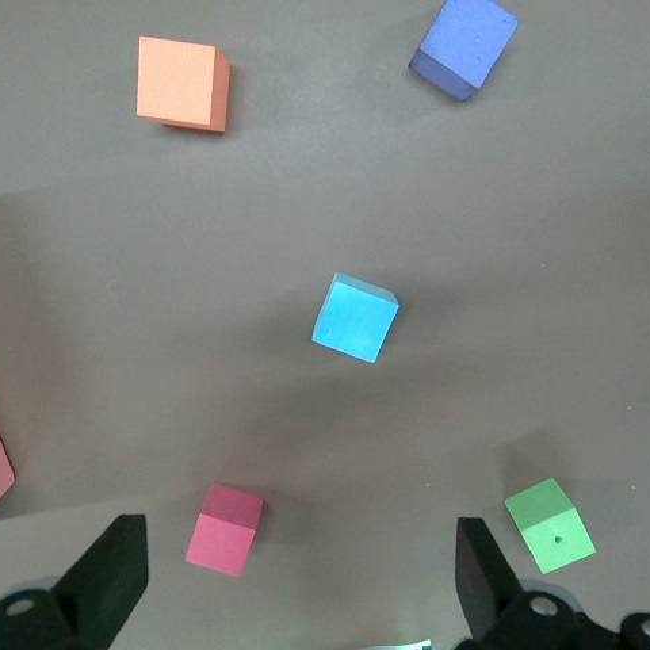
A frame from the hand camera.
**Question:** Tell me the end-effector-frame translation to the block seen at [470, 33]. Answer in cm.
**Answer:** The hand-frame displacement from the fingertips to the block seen at [470, 33] is 11.5 cm right, 27.5 cm up and 27.3 cm forward.

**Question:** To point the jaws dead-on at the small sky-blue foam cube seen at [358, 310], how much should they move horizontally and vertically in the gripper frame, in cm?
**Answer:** To line the gripper up with the small sky-blue foam cube seen at [358, 310] in its own frame, it should move 2.8 cm right and 5.3 cm up.

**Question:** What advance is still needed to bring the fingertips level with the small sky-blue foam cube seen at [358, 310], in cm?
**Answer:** The small sky-blue foam cube seen at [358, 310] is 31.1 cm ahead.

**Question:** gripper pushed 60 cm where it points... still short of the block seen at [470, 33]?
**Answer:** Nope

